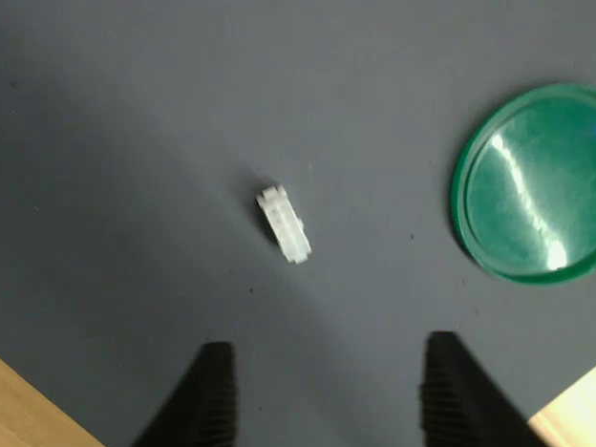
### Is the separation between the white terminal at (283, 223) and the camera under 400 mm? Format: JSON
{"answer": true}

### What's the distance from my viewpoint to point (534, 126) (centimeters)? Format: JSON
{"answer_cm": 24.4}

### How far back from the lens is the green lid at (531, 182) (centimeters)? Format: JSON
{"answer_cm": 25.0}

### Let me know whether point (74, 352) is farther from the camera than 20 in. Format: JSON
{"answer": false}

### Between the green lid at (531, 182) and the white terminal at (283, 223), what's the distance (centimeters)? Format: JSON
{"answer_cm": 11.1}

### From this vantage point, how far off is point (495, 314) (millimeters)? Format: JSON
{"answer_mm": 265}

